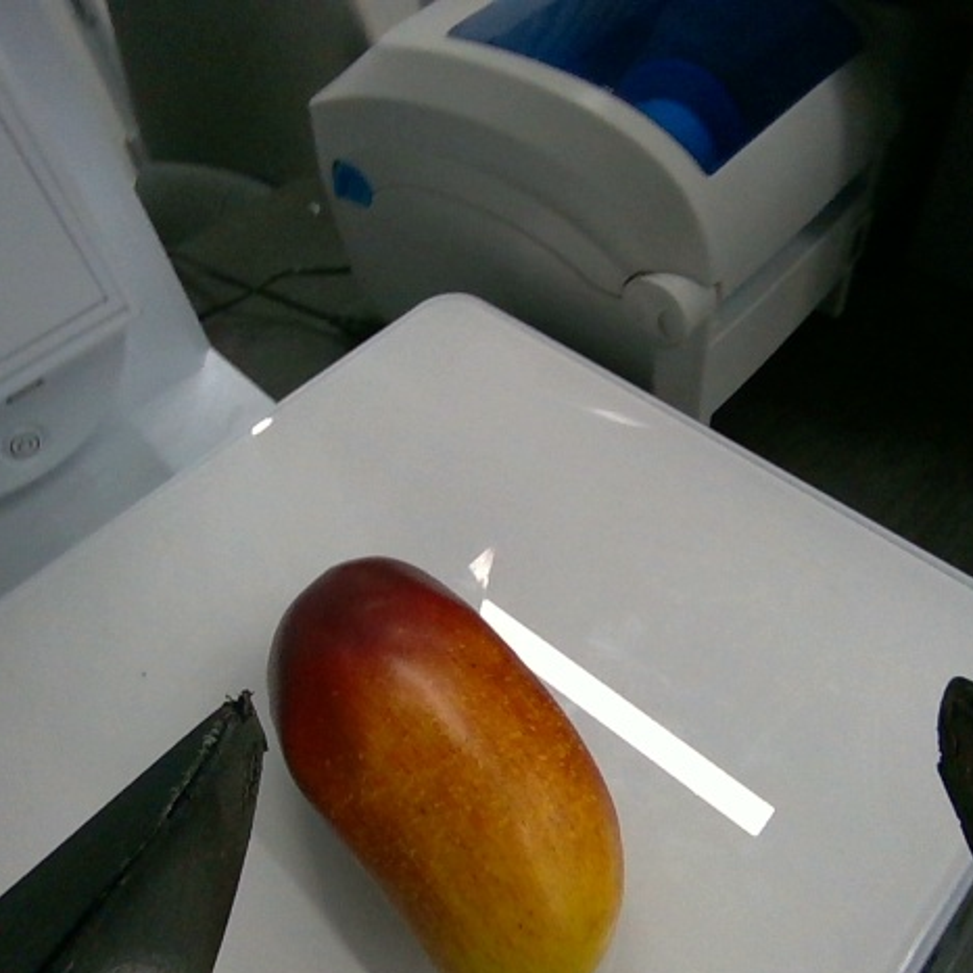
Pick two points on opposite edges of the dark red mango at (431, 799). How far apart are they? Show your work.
Physical size ≈ 5.5 cm
Endpoints: (358, 855), (556, 705)
Size in the image = sqrt((556 - 358)^2 + (855 - 705)^2) = 248 px
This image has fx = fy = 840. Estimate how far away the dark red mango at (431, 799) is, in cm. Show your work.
Distance = focal length * physical size / size in the image = 840 * 5.5 / 248 = 18.6 cm
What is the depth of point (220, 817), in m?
0.087
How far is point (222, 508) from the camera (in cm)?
30.0
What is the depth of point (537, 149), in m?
0.303
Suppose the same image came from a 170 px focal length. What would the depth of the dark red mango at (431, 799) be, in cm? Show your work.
Distance = focal length * physical size / size in the image = 170 * 5.5 / 248 = 3.8 cm
